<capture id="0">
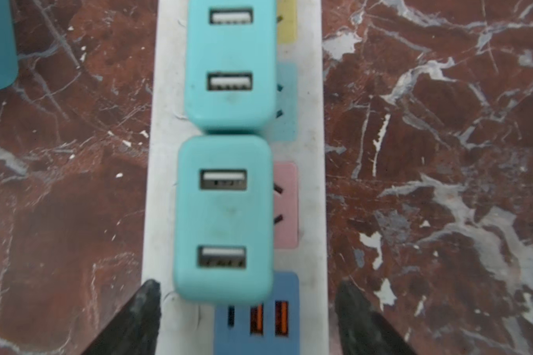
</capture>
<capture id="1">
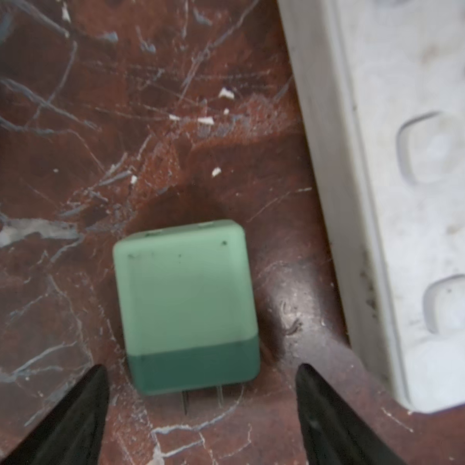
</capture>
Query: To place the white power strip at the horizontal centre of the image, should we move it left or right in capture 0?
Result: right
